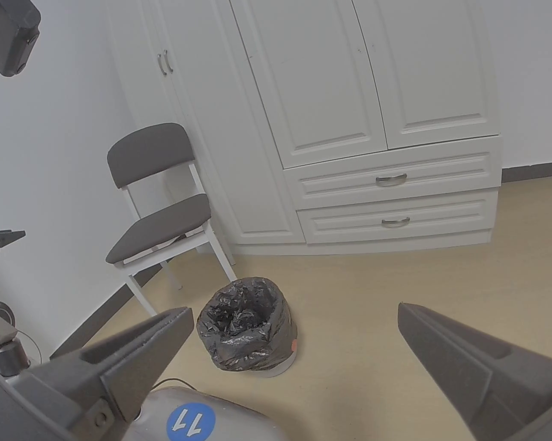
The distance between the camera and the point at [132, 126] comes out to 123 centimetres.
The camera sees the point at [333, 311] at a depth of 74 centimetres.
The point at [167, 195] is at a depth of 124 centimetres.
